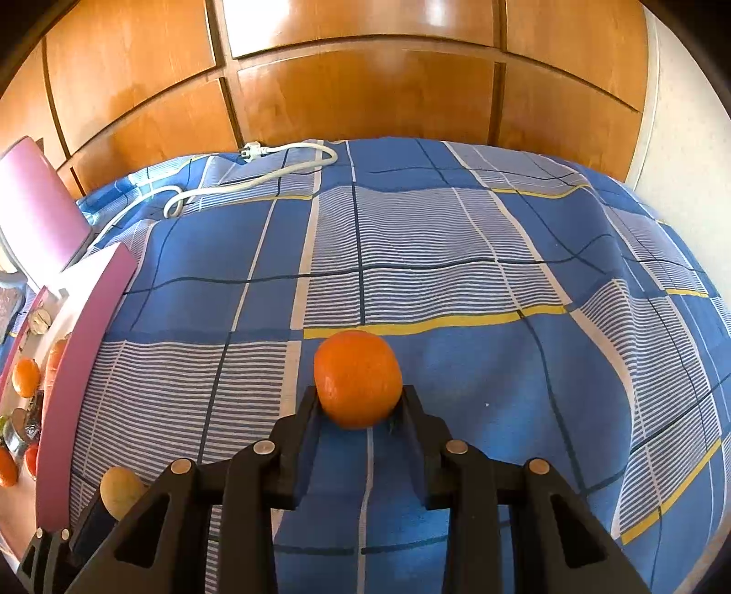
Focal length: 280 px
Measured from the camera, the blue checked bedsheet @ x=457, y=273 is 0.17 m away.
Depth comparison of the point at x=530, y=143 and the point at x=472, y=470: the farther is the point at x=530, y=143.
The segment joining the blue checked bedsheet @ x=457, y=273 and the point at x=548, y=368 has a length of 0.08 m.
